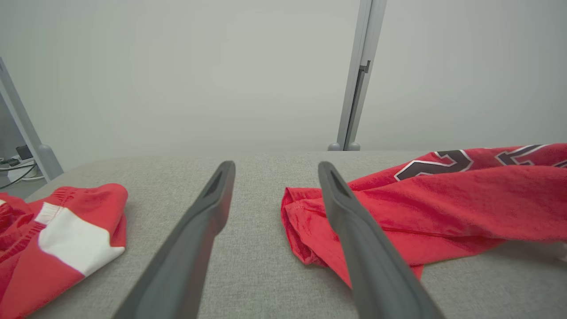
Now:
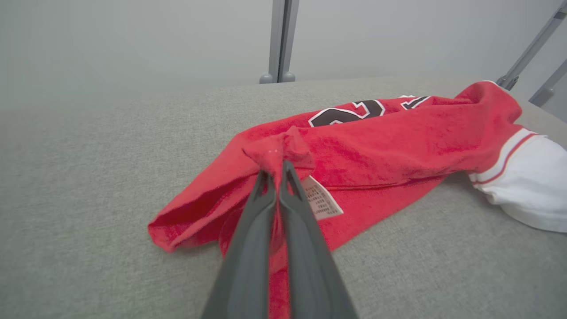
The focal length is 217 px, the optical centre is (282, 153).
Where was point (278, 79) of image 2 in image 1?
[344, 148]
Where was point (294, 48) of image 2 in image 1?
[361, 122]
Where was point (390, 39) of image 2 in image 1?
[450, 117]
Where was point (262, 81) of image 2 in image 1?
[330, 149]
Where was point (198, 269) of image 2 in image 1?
[317, 271]
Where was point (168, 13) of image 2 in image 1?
[268, 97]
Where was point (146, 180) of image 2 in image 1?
[273, 209]
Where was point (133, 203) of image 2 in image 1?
[267, 222]
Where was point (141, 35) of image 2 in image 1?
[246, 110]
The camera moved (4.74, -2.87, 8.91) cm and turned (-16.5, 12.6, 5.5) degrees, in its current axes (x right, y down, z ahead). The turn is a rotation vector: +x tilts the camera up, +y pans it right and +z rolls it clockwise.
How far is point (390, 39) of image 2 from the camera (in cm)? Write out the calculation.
Same point in image 1: (450, 117)
Lens distortion: small
Without the rotation = (450, 117) rotated by (16.5, -12.6, -5.5) degrees = (389, 44)
Parallax in y = 44 - 39 = 5 px, too small to triangulate
Depth ~ 64.9 cm
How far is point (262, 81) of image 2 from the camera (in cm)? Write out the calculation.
Same point in image 1: (330, 149)
Lens distortion: small
Without the rotation = (330, 149) rotated by (16.5, -12.6, -5.5) degrees = (279, 83)
Parallax in x = 279 - 262 = 17 px
Pixels from centre = 279 - 282 = -3 px
Depth = (focal length * move right - pixels from centre * move ahead) / parallax = (217 * 4.74 - (-3) * 8.91) / 17 = (1028.58 - (-26.73)) / 17 = 1055.31 / 17 = 62.1 cm
